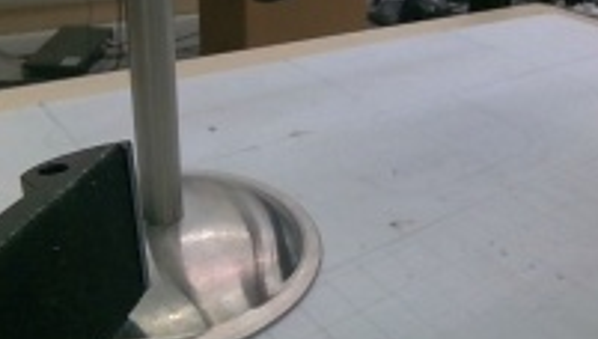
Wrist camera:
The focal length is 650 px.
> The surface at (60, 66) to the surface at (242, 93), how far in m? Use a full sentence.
The vector from the surface at (60, 66) to the surface at (242, 93) has a length of 1.85 m.
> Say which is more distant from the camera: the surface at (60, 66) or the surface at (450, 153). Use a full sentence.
From the camera's viewpoint, the farther of the surface at (60, 66) and the surface at (450, 153) is the surface at (60, 66).
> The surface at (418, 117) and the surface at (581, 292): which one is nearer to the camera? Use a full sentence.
Between the surface at (581, 292) and the surface at (418, 117), the nearer to the camera turns out to be the surface at (581, 292).
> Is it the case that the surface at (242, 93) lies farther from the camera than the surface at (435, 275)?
Yes.
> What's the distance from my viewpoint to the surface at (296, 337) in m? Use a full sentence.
The distance from the camera to the surface at (296, 337) is 0.28 m.
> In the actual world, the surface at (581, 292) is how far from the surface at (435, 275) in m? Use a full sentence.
In the real scene, the surface at (581, 292) and the surface at (435, 275) are separated by 0.07 m, point to point.
